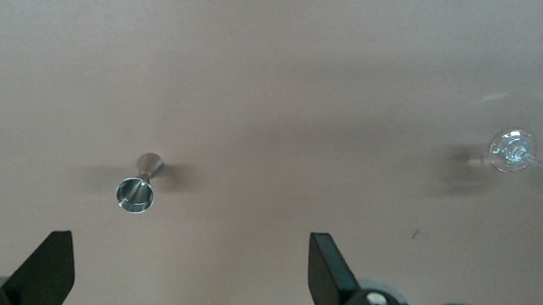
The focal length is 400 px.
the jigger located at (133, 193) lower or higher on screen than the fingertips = higher
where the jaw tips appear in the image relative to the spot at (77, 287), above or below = above
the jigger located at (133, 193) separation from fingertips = 35.9 cm
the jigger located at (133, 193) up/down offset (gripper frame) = down 7.9 cm
